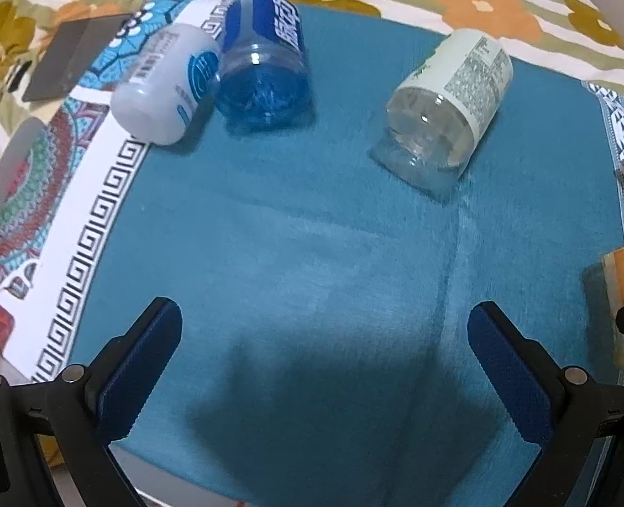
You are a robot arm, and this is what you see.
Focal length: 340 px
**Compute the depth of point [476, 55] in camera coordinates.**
6.6 in.

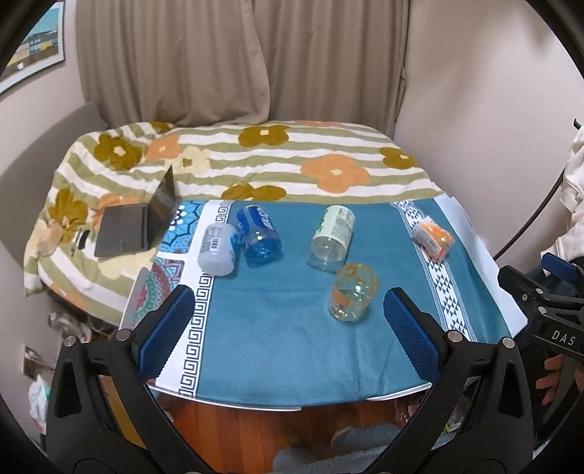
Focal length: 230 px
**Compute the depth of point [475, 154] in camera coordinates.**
28.5 in.

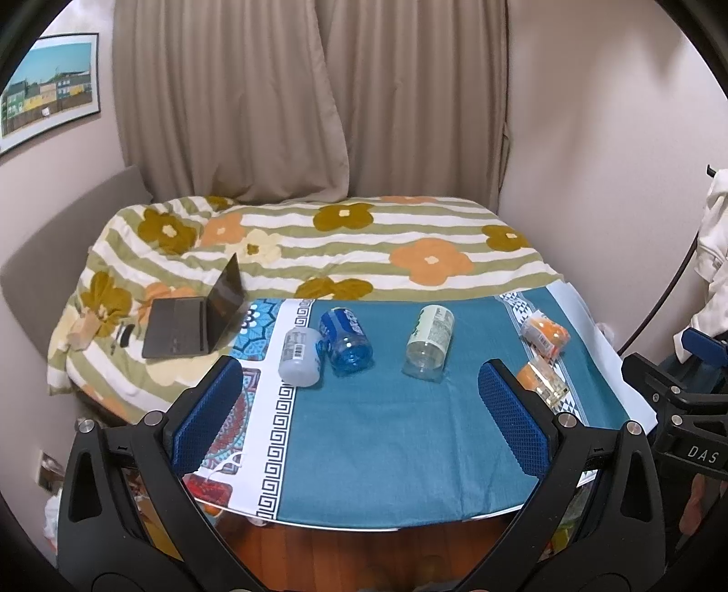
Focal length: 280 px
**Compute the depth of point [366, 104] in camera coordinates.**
48.6 in.

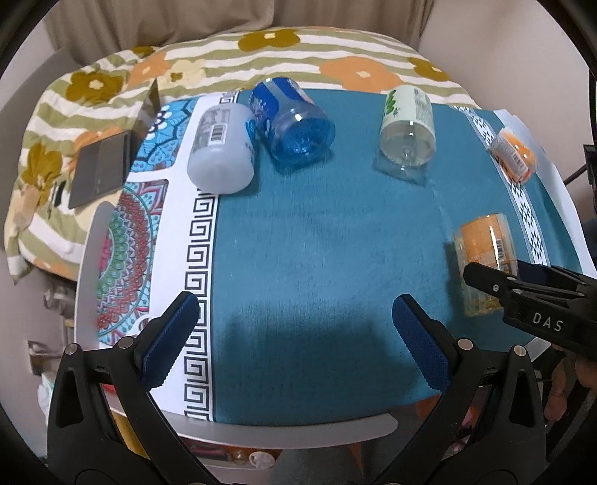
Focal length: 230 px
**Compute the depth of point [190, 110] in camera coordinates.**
10.7 in.

